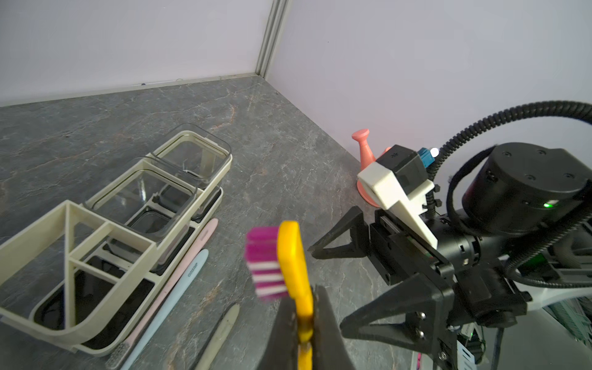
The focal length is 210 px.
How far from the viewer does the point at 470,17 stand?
0.463 m

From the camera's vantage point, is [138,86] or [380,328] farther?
[138,86]

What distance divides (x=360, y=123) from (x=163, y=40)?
0.550 m

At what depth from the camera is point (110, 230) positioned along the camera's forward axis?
0.182 m

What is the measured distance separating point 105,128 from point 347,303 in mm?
497

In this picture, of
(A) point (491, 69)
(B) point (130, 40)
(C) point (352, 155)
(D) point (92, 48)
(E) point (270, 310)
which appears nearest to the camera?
(E) point (270, 310)

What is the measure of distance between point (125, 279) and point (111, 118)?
34.3 cm

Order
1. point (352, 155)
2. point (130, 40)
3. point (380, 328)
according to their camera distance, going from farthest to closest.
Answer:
1. point (352, 155)
2. point (130, 40)
3. point (380, 328)

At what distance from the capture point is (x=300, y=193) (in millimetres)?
458

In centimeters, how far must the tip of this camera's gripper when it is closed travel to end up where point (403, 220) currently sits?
12.8

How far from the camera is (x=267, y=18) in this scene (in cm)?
65.1

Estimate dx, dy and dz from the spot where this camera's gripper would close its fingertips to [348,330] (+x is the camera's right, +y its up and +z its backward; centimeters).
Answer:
(3.5, -4.7, -5.1)

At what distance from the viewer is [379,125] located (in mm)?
641

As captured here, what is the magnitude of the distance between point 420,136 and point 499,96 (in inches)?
7.04

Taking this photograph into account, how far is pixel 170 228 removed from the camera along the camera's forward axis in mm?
204

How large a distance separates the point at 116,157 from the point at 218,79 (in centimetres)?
38.6

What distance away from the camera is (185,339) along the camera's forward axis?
0.238 meters

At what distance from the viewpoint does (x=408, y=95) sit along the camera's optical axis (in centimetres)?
57.5

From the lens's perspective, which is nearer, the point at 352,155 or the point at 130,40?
the point at 130,40

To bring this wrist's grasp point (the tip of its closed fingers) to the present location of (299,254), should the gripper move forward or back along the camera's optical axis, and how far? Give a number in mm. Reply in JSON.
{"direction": "back", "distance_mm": 22}

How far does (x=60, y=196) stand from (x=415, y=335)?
421 mm

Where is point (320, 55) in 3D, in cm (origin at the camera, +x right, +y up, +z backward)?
(6.7, 36.9, -64.4)

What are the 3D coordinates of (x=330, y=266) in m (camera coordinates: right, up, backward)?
(0.057, -0.143, -0.377)

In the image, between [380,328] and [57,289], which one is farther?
[57,289]

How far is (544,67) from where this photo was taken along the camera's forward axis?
0.439 m

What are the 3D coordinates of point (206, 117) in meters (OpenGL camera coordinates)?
(-0.212, 0.140, -0.478)

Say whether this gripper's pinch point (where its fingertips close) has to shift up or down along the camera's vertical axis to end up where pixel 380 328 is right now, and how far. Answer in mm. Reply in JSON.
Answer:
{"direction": "down", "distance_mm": 49}
